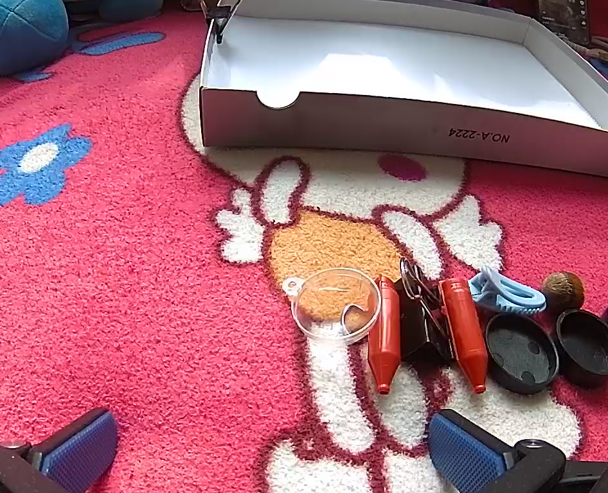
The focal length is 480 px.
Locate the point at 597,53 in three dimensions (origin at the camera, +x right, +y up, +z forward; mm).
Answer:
(340, 233, 449)

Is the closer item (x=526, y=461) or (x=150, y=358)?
(x=526, y=461)

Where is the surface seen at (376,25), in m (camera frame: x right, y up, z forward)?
(0.068, 0.202, 0.402)

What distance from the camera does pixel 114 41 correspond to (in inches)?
14.13

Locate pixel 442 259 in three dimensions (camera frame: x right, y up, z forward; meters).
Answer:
(0.060, -0.005, 0.202)

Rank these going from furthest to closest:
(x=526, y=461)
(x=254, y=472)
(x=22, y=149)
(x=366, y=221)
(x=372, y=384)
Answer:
1. (x=22, y=149)
2. (x=366, y=221)
3. (x=372, y=384)
4. (x=254, y=472)
5. (x=526, y=461)

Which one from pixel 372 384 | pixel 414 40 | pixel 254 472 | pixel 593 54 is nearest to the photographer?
pixel 254 472

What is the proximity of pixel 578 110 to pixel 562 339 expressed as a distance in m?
0.258

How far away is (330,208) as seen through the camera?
0.218 metres

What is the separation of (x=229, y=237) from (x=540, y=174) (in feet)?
0.617

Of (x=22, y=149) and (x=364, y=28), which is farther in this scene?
(x=364, y=28)

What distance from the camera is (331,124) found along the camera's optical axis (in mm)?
239

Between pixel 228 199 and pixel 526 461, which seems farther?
pixel 228 199

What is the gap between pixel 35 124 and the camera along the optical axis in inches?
10.43

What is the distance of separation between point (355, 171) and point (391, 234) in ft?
0.155

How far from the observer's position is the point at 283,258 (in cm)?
19.4

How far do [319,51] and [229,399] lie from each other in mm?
280

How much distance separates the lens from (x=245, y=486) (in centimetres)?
12.8

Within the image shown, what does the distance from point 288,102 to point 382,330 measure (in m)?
0.126

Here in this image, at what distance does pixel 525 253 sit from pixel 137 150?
0.205 m

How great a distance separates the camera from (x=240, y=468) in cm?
13.2

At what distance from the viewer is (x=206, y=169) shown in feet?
0.768

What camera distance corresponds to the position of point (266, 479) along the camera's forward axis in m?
0.130
